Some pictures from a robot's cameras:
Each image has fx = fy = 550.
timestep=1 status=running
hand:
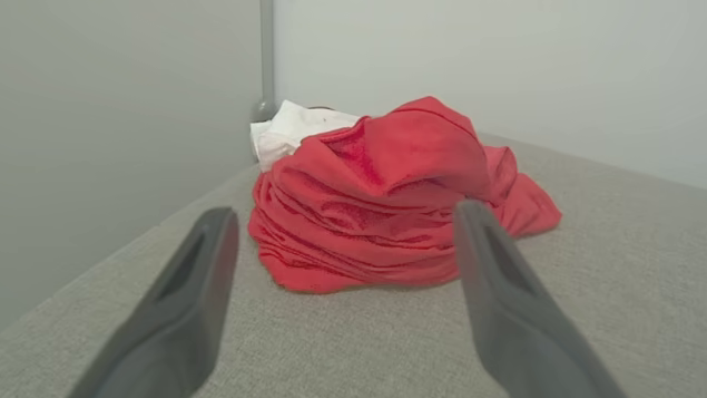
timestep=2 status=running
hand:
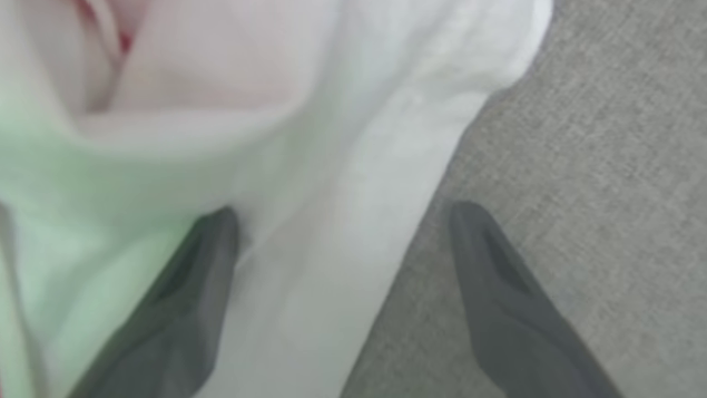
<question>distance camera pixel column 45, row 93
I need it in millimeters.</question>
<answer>About 71 millimetres.</answer>
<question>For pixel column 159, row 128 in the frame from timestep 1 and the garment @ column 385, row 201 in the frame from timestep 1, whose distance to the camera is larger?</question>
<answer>Pixel column 159, row 128 in the frame from timestep 1.</answer>
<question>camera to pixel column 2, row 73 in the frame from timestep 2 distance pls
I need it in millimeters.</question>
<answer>About 70 millimetres.</answer>
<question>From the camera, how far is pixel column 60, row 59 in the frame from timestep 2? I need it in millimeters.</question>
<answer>About 76 millimetres.</answer>
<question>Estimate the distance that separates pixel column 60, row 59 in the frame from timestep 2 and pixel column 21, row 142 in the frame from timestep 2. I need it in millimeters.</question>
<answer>About 13 millimetres.</answer>
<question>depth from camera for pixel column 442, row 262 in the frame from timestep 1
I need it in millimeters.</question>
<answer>About 326 millimetres.</answer>
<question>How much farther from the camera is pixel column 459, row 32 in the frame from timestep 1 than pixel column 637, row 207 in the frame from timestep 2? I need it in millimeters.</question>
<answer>627 millimetres.</answer>
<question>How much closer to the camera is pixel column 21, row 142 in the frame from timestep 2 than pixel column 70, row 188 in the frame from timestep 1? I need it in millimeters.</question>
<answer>589 millimetres.</answer>
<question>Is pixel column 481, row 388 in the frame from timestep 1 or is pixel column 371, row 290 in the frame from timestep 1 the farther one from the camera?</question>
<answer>Pixel column 371, row 290 in the frame from timestep 1.</answer>
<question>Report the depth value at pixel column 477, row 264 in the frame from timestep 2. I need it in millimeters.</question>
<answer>About 88 millimetres.</answer>
